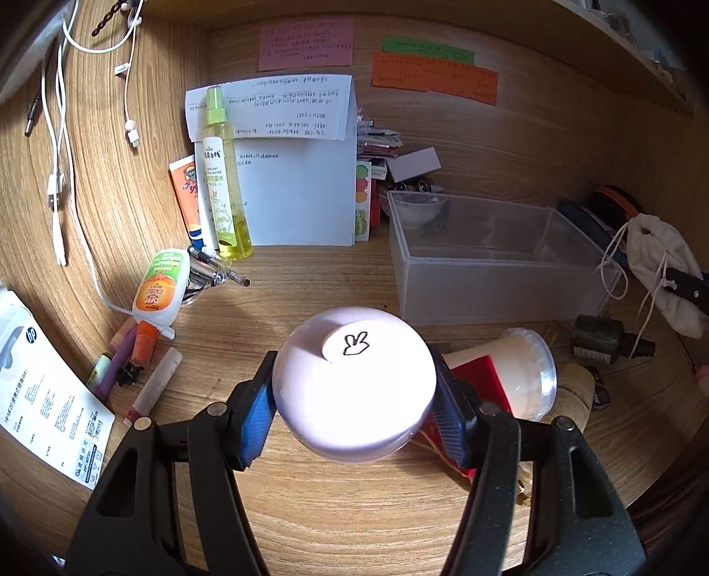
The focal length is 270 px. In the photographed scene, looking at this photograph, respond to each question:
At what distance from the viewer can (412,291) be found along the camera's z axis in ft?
0.698

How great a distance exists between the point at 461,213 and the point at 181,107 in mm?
406

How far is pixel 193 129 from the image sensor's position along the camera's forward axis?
9.87 inches

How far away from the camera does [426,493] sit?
0.124 meters

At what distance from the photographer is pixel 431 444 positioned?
14.6 centimetres

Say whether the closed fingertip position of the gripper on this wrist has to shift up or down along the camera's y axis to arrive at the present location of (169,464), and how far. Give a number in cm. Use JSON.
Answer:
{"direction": "down", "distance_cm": 2.0}

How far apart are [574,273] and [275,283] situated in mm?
305

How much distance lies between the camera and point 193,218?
307mm

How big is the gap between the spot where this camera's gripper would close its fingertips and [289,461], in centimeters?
8.6

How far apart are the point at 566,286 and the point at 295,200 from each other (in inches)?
12.53

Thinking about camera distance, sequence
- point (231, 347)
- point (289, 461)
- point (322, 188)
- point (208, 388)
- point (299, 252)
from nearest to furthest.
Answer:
point (289, 461)
point (208, 388)
point (231, 347)
point (322, 188)
point (299, 252)

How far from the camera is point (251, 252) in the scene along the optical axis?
335 mm

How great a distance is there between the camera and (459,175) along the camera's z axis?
41.1cm

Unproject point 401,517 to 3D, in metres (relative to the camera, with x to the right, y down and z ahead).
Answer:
(0.027, 0.133, 0.112)

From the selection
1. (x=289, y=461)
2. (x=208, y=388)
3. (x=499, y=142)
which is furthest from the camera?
(x=499, y=142)

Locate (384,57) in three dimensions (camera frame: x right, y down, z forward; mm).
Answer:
(45, -341, 298)

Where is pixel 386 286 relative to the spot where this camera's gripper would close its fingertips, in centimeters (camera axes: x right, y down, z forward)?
(3.4, -3.4, 15.4)

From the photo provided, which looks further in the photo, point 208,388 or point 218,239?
point 218,239

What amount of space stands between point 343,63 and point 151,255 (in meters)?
0.373

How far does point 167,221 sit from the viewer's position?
0.922ft

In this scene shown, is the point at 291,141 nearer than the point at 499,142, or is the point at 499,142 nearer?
the point at 291,141

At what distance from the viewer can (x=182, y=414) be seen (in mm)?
158

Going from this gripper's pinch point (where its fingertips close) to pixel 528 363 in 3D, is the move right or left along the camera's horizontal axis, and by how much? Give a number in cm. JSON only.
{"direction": "right", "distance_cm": 10.0}

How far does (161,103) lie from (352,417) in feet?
1.235

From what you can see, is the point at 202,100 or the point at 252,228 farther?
the point at 252,228

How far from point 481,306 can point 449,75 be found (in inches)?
13.94

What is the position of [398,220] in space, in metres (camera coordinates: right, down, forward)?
(0.041, -0.060, 0.244)
